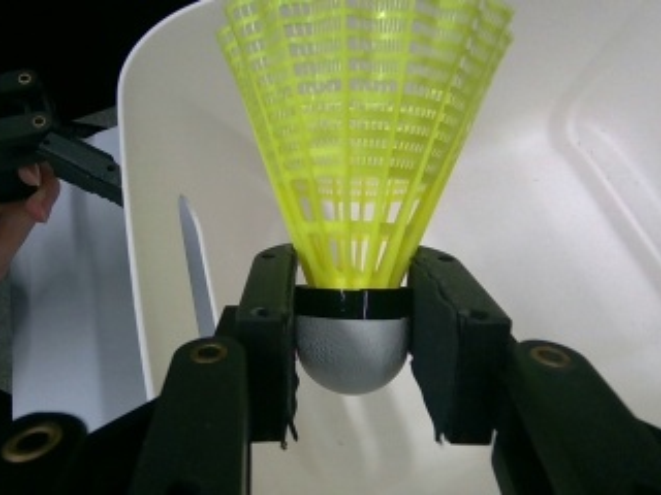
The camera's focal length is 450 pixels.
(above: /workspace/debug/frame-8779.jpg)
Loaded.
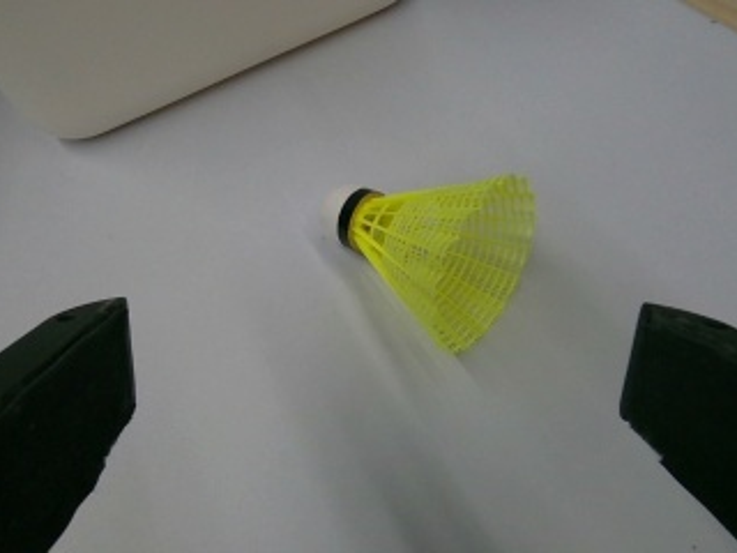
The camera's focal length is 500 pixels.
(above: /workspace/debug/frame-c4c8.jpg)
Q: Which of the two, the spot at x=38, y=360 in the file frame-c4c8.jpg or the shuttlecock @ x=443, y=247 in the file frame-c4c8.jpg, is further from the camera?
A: the shuttlecock @ x=443, y=247 in the file frame-c4c8.jpg
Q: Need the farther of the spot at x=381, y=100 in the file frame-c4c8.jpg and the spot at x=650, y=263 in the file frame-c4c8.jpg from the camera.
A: the spot at x=381, y=100 in the file frame-c4c8.jpg
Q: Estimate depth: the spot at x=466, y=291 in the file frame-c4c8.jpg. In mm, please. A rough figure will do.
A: roughly 206 mm
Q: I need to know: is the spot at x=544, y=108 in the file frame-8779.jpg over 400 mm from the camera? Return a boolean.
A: false
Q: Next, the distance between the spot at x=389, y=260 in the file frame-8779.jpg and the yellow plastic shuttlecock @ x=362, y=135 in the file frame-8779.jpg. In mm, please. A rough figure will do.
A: roughly 26 mm
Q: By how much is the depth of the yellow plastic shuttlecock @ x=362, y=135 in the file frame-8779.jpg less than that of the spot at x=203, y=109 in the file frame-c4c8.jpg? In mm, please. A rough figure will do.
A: 189 mm
